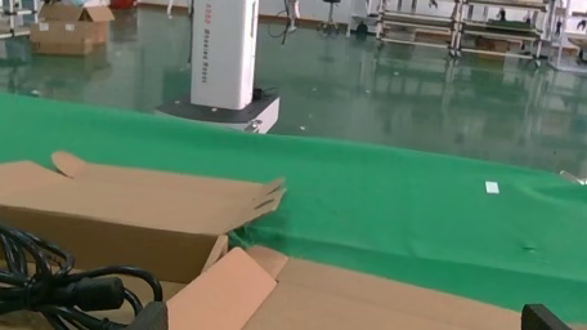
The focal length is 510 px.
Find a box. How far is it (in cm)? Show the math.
Pixel: (67, 31)
Edges: (31, 27), (107, 33)
Size in the image = sqrt((107 - 31)**2 + (33 - 27)**2) = 76 px
Actual size ~ 74.1 cm
Distance = focal length * actual size / size in the image = 510 * 74.1 / 76 = 497.2 cm
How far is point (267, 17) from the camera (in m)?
6.475
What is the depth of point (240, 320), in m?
0.375
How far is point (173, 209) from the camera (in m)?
0.542
